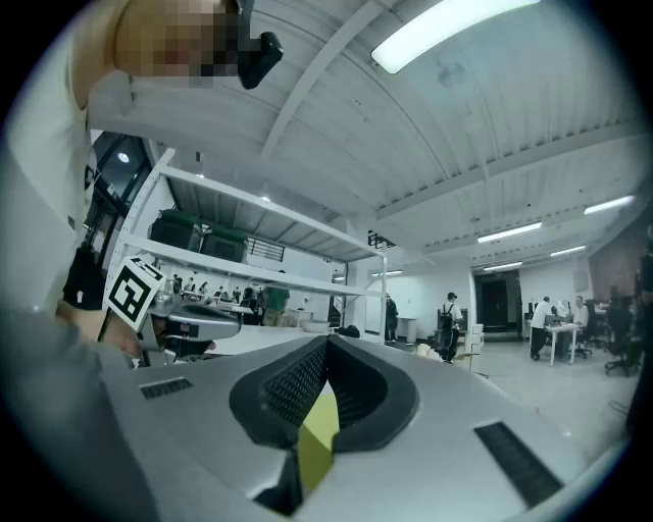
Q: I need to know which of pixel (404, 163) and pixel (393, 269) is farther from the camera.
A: pixel (393, 269)
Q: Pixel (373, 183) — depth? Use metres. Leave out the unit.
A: 1.93
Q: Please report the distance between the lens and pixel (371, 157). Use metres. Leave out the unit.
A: 1.55
